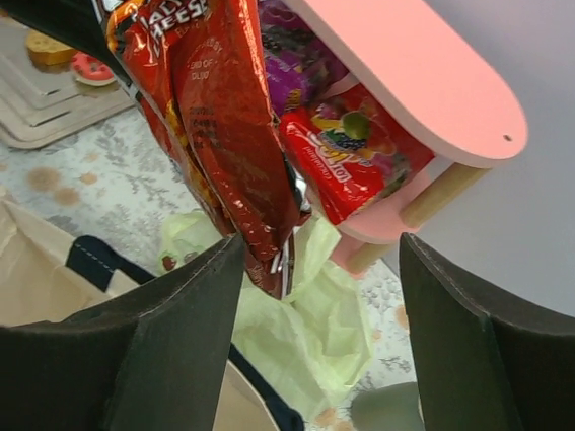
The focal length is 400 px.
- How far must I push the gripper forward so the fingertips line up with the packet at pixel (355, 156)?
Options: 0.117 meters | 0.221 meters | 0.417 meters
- 0.221 meters
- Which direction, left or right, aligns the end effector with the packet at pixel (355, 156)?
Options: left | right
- right
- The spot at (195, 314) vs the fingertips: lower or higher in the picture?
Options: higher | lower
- lower
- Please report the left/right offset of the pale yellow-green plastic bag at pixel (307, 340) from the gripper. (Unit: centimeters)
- left: 1.5 centimeters
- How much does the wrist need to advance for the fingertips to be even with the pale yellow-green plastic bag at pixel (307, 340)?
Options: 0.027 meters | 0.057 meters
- 0.057 meters
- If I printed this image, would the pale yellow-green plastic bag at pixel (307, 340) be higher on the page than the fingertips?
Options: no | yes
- no
